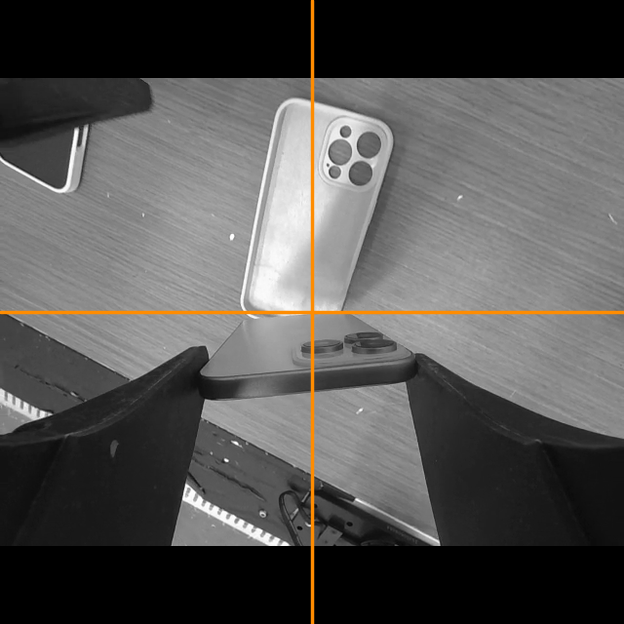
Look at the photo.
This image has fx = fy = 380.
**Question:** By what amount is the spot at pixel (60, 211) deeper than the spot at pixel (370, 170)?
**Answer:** roughly 0.07 m

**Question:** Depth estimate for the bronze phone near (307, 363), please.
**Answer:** roughly 0.13 m

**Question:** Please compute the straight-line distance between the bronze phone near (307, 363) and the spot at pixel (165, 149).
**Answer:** roughly 0.24 m

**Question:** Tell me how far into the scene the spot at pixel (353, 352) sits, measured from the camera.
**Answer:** roughly 0.14 m

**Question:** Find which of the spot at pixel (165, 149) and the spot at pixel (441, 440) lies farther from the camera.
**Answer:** the spot at pixel (165, 149)

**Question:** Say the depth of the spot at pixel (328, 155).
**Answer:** roughly 0.26 m

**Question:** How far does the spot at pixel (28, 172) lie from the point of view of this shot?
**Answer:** roughly 0.31 m

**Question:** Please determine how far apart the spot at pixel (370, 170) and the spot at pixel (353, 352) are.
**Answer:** roughly 0.17 m

